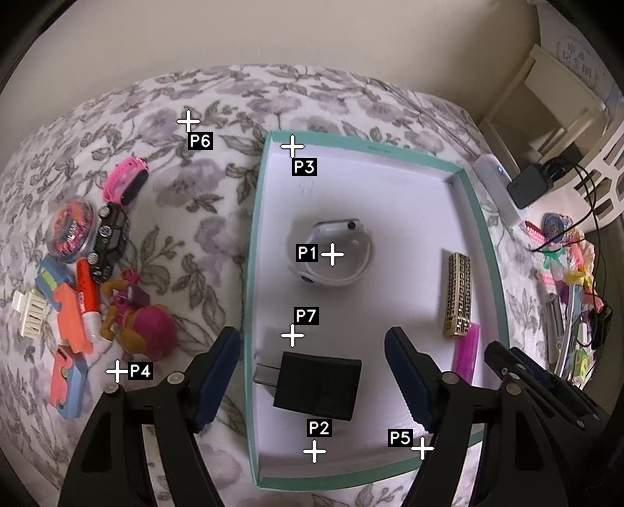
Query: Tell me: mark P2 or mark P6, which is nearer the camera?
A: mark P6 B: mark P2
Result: B
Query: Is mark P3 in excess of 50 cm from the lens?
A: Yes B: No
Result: B
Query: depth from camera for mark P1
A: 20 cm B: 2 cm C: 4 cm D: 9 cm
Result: A
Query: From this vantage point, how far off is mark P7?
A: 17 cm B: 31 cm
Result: A
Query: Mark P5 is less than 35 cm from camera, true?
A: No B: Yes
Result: B
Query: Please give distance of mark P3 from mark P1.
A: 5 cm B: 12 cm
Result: B
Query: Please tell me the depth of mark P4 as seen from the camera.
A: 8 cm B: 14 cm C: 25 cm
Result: B
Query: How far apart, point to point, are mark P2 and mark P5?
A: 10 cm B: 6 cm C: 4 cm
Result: A
